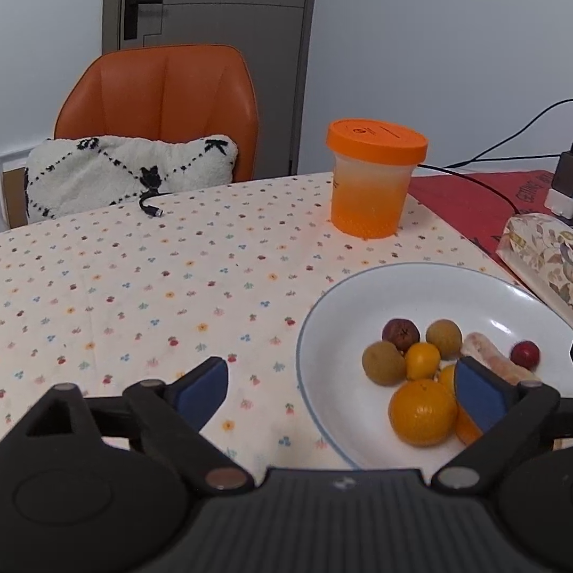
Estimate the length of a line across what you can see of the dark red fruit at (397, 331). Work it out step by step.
True span ≈ 2.3 cm
Endpoints: (386, 323), (415, 343)
Span in the image = √((415 − 386)² + (343 − 323)²) = 35 px
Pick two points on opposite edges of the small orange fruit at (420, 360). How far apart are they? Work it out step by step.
True span ≈ 2.2 cm
Endpoints: (405, 362), (440, 359)
Span in the image = √((440 − 405)² + (362 − 359)²) = 35 px
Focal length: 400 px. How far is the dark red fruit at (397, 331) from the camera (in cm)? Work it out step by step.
Depth = focal length × true span ÷ span in the image = 400 × 2.3 ÷ 35 = 26.3 cm
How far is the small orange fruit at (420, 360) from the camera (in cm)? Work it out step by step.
Depth = focal length × true span ÷ span in the image = 400 × 2.2 ÷ 35 = 25.1 cm
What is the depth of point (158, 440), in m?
0.068
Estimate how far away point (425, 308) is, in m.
0.295
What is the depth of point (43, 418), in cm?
6.9
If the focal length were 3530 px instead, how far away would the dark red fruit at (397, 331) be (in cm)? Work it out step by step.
Depth = focal length × true span ÷ span in the image = 3530 × 2.3 ÷ 35 = 232.0 cm
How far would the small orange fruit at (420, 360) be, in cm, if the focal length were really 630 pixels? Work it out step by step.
Depth = focal length × true span ÷ span in the image = 630 × 2.2 ÷ 35 = 39.6 cm
